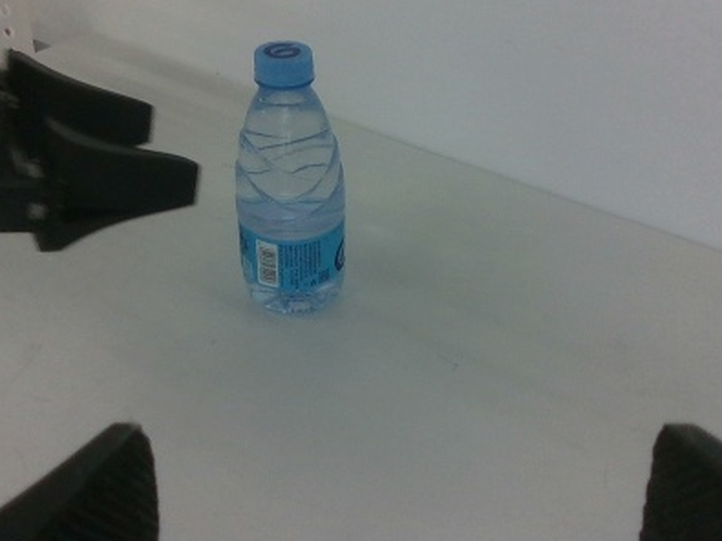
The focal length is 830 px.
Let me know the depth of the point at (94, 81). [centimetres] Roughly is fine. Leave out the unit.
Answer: 79
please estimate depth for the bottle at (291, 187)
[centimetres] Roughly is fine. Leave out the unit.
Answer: 46
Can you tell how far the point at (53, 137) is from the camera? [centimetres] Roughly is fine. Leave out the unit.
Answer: 33
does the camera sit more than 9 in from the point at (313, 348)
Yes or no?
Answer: Yes.
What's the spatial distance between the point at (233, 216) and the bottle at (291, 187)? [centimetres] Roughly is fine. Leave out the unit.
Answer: 17
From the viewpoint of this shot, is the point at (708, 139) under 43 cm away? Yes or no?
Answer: No.
